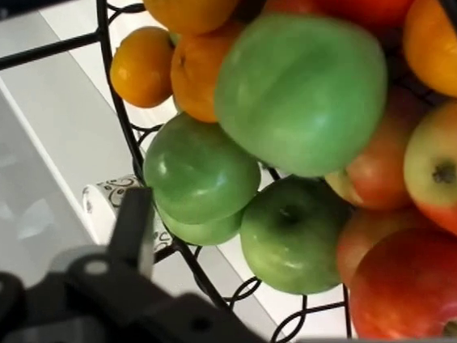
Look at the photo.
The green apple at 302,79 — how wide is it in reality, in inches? 2.7 inches
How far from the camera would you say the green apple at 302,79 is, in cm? 23.0 centimetres
